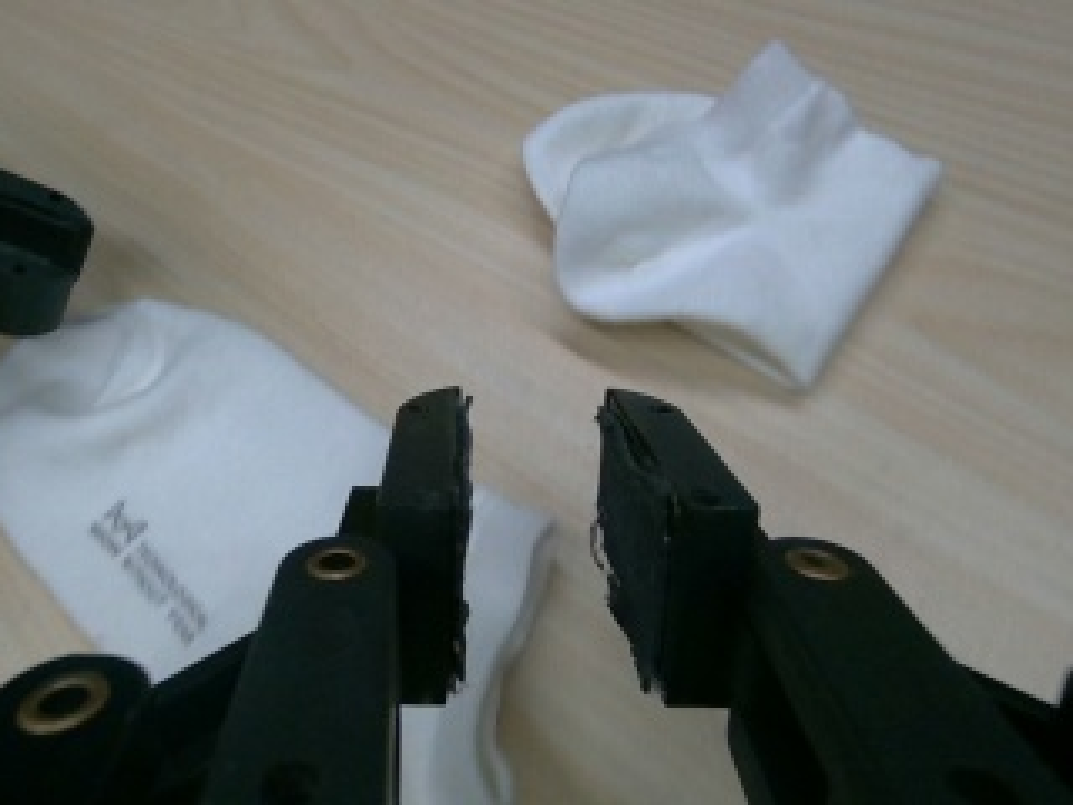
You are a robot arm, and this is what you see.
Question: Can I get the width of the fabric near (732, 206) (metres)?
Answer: Maybe 0.095 metres.

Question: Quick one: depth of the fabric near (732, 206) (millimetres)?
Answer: About 186 millimetres.

